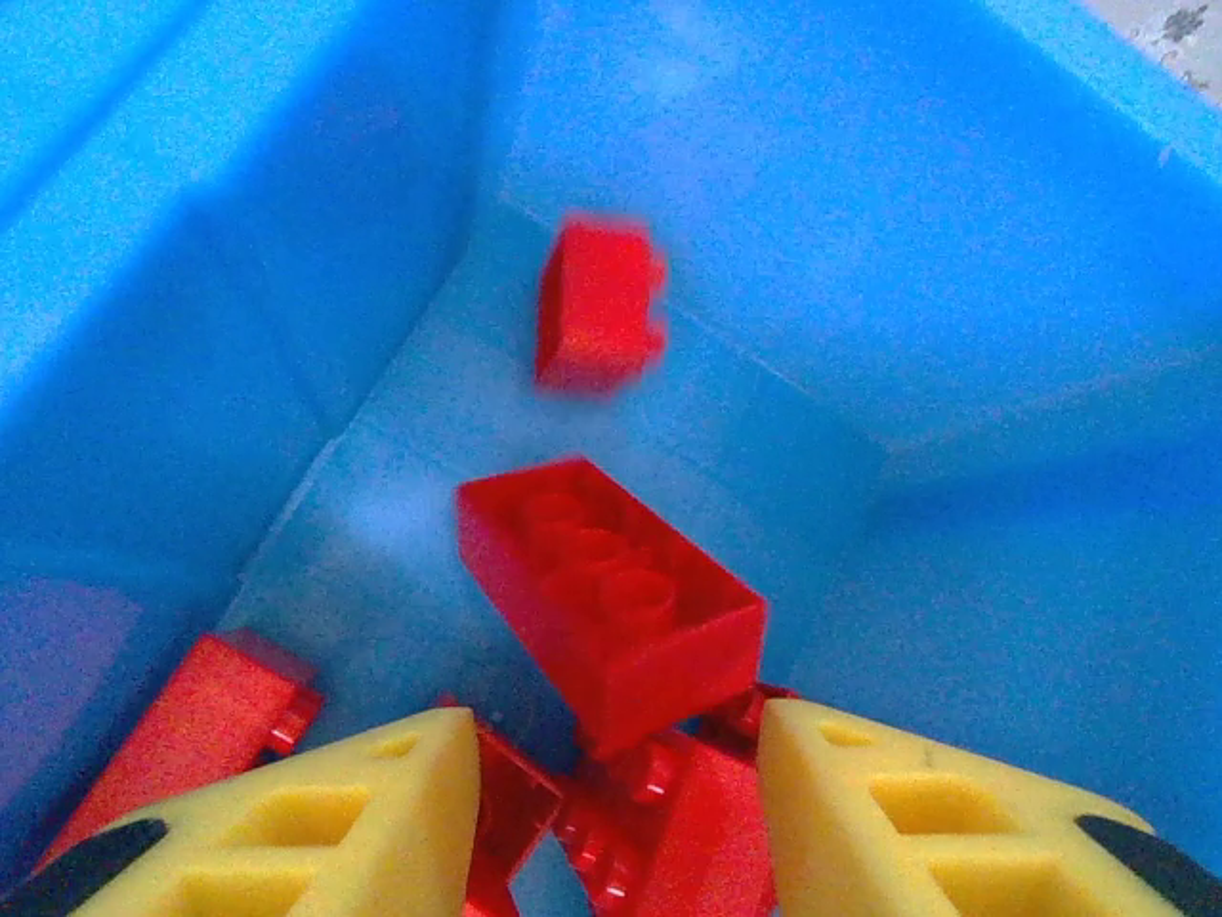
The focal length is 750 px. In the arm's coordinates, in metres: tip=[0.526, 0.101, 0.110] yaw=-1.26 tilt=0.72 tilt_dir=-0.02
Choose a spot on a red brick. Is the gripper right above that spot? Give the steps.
Red brick: pixel (611, 602)
Spot straight below the gripper: (609, 735)
Offset right in the picture ≈ 0.001 m
Offset up in the picture ≈ 0.017 m
Picture right, in the arm's axes = (cos(yaw), sin(yaw)) = (cos(-1.26), sin(-1.26)) = (0.306, -0.952)
Picture up, in the arm's axes = (-sin(yaw), cos(yaw)) = (0.952, 0.306)
Move = offset right × picture right + offset up × picture up = 0.001 × (0.306, -0.952) + 0.017 × (0.952, 0.306) = (0.016, 0.004) m
Target = tip + move = (0.526, 0.101) + (0.016, 0.004) = (0.542, 0.105) m
Distance to move = √(0.016² + 0.004²) = 0.016 m
Lined up (within 0.02 m)? 0.016 < 0.02, so yes
